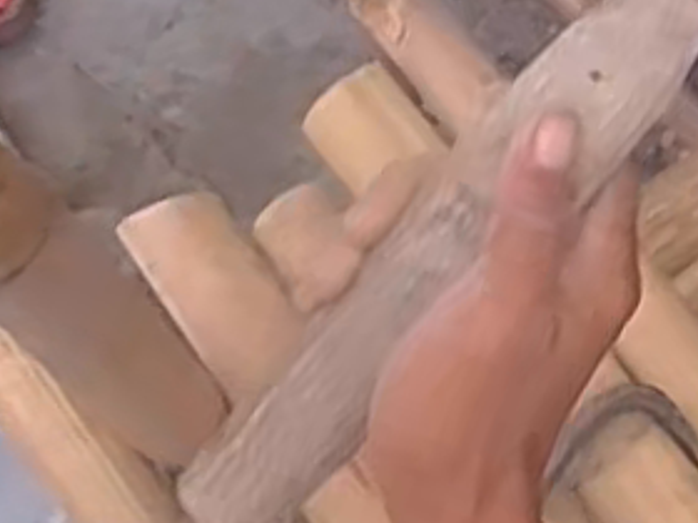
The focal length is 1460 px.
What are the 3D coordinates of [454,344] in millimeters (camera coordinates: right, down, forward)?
(28, 22, 396)

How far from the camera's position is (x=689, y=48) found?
38.6cm

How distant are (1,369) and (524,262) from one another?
578mm

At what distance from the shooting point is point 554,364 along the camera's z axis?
39.8 centimetres

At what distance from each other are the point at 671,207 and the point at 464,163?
1.760ft

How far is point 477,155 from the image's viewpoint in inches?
16.37

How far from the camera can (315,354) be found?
0.449 m

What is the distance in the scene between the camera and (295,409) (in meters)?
0.455

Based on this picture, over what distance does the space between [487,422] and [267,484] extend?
0.093 m

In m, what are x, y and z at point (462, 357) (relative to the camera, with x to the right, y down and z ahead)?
(0.030, 0.026, 0.395)

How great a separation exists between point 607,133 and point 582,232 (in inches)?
1.16

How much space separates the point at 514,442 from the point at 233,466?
10.2 centimetres

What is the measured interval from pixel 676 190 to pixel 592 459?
7.88 inches

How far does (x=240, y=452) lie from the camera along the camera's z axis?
1.543 feet

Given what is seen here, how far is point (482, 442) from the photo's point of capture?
40.3cm

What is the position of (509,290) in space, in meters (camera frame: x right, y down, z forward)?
(0.043, 0.008, 0.391)

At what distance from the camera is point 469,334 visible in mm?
394

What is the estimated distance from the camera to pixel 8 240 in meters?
0.624
